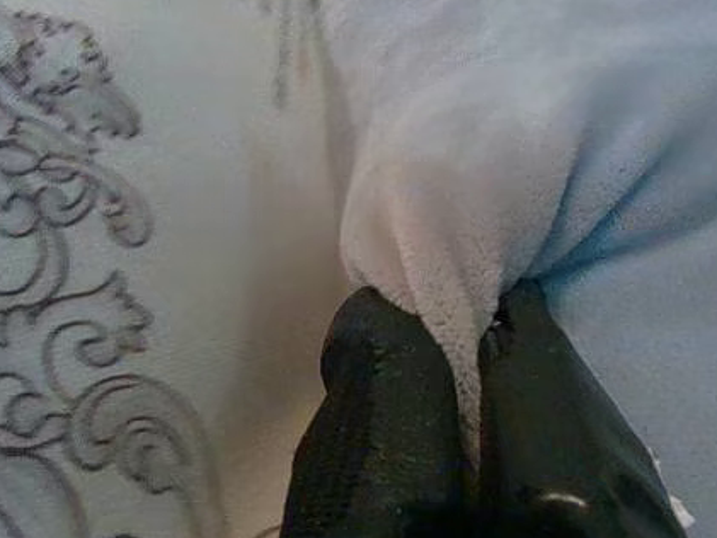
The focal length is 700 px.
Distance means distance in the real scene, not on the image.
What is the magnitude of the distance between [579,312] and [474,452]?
3.7 cm

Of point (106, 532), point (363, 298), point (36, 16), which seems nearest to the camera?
point (363, 298)

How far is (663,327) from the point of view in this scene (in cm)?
9.6

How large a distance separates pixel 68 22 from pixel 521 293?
0.539ft

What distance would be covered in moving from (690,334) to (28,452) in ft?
0.37

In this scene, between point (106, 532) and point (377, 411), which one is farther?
point (106, 532)

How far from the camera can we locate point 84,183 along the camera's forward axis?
0.17 m

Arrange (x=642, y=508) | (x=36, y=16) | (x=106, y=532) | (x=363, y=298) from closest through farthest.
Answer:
(x=642, y=508), (x=363, y=298), (x=106, y=532), (x=36, y=16)

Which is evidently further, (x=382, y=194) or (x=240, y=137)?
(x=240, y=137)

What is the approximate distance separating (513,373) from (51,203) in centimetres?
12.2

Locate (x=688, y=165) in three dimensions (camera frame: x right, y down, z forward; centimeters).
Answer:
(4.8, -1.5, 10.0)

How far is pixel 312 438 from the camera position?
0.07 metres

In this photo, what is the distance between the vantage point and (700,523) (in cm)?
7.7

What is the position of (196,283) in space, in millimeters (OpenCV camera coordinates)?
(-39, 4, 172)

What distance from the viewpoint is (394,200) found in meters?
0.08

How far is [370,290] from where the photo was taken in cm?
8.3

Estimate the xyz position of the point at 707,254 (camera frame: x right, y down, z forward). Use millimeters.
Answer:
(51, -2, 100)

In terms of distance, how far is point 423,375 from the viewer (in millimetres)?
70

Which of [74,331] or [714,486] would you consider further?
[74,331]

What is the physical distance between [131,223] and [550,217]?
11.1 cm

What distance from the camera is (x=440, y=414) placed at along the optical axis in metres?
0.07

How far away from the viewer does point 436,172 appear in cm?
8.6

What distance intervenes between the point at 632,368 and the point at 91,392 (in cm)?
10.1
